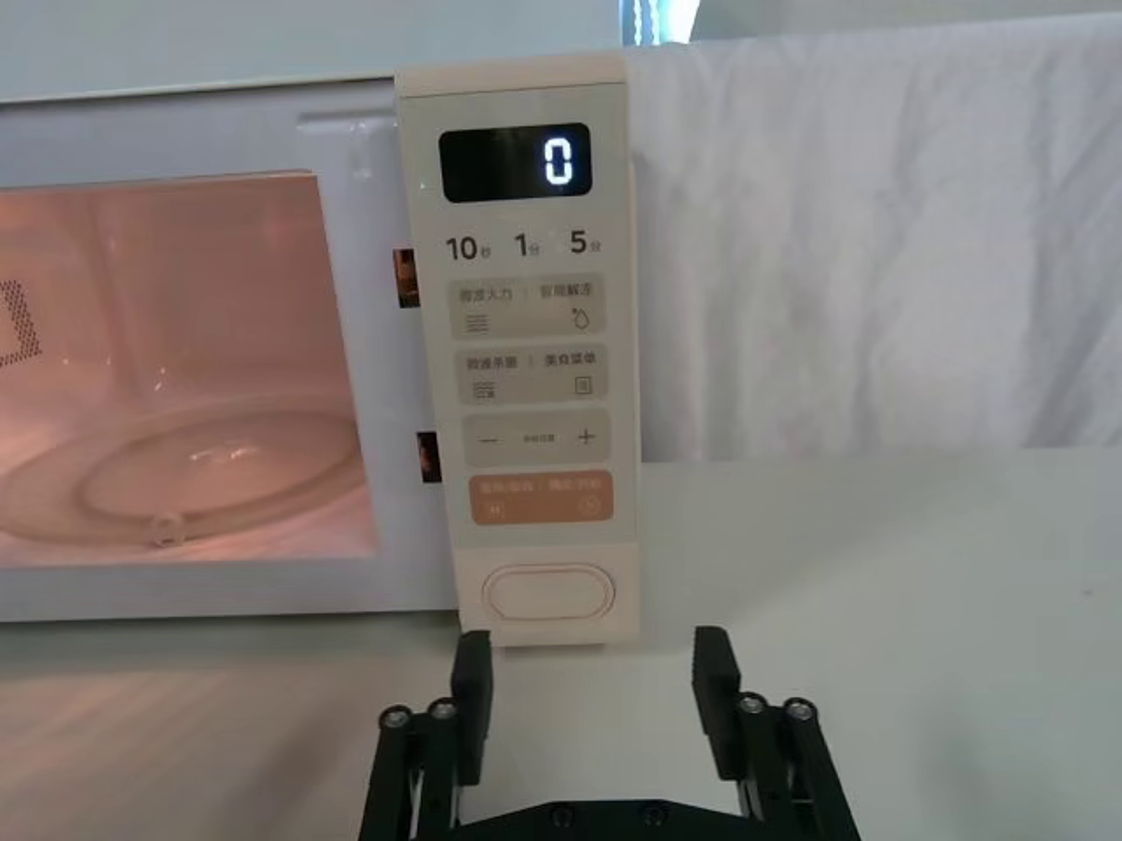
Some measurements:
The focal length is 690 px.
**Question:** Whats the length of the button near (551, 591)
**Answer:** 57 mm

